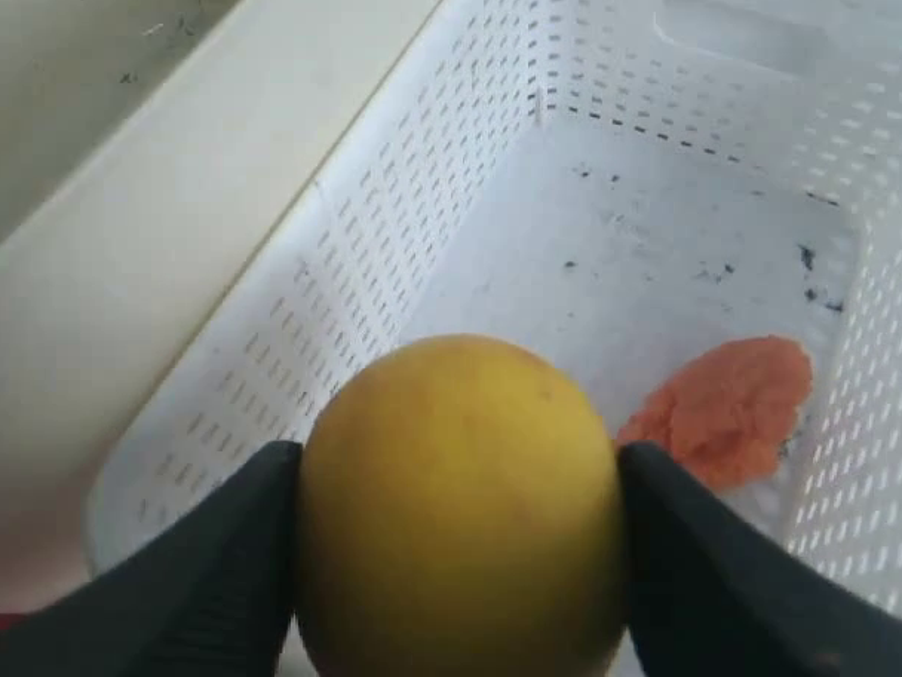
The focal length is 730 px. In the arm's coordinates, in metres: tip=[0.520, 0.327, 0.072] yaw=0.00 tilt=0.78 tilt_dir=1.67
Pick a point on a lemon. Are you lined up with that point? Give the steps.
Lemon: pixel (460, 456)
Where the gripper would land, going straight down: (453, 485)
Gap right in the image ≈ 0.003 m
Gap up in the image ≈ -0.001 m
Image right, in the arm's axes = (cos(yaw), sin(yaw)) = (cos(0.00), sin(0.00)) = (1.000, 0.000)
Image up, in the arm's axes = (-sin(yaw), cos(yaw)) = (0.000, 1.000)
Move = gap right * image right + gap up * image up = 0.003 * (1.000, 0.000) + (-0.001) * (0.000, 1.000) = (0.003, -0.001) m
Target = tip + move = (0.520, 0.327) + (0.003, -0.001) = (0.523, 0.326) m
Length of the move = sqrt(0.003^2 + (-0.001)^2) = 0.003 m
Lined up (within 0.02 m)? 0.003 < 0.02, so yes
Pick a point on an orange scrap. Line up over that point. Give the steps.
Orange scrap: pixel (720, 411)
Where the gripper would land, going straight down: (453, 485)
Gap right in the image ≈ 0.064 m
Gap up in the image ≈ 0.030 m
Image right, in the arm's axes = (cos(yaw), sin(yaw)) = (cos(0.00), sin(0.00)) = (1.000, 0.000)
Image up, in the arm's axes = (-sin(yaw), cos(yaw)) = (0.000, 1.000)
Move = gap right * image right + gap up * image up = 0.064 * (1.000, 0.000) + 0.030 * (0.000, 1.000) = (0.064, 0.030) m
Target = tip + move = (0.520, 0.327) + (0.064, 0.030) = (0.584, 0.357) m
Length of the move = sqrt(0.064^2 + 0.030^2) = 0.071 m
Lined up already (within 0.02 m)? 0.071 >= 0.02, so no
